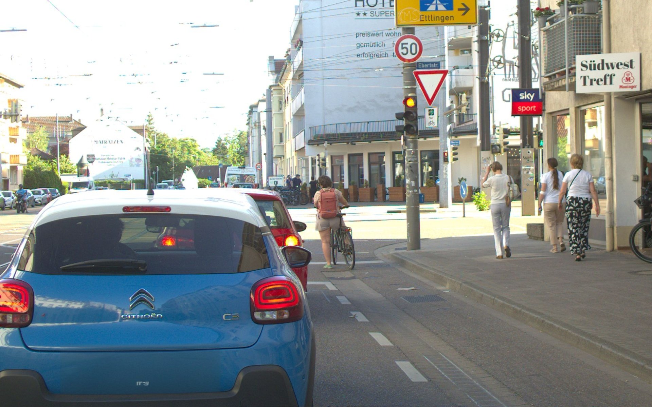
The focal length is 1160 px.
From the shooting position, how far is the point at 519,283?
1577cm

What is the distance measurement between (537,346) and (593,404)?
2.77 meters

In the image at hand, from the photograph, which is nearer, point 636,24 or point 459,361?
point 459,361

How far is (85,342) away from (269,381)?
2.88 ft

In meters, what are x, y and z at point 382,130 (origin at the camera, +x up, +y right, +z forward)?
(4.42, 3.76, 74.72)

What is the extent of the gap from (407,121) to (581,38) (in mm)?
55103

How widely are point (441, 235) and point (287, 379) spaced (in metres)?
25.6

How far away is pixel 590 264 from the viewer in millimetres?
17827

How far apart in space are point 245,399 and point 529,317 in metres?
7.46

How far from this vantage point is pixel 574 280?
15.7m

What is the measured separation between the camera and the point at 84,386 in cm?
519

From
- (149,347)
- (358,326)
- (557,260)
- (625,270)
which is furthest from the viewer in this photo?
(557,260)

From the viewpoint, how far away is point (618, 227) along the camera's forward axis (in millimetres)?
19524

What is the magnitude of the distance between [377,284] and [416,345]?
22.5 ft

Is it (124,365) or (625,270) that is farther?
(625,270)

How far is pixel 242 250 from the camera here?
575 cm

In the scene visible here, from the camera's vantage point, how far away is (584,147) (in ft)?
71.6

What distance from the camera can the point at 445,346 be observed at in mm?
11198

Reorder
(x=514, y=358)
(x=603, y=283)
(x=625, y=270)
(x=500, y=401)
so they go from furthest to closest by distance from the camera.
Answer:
(x=625, y=270) > (x=603, y=283) > (x=514, y=358) > (x=500, y=401)

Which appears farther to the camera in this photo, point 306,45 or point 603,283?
point 306,45

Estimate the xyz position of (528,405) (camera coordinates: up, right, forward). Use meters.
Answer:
(-1.44, 1.43, 8.14)

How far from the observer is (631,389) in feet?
27.9

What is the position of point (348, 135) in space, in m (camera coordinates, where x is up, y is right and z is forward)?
(3.80, 1.51, 69.99)
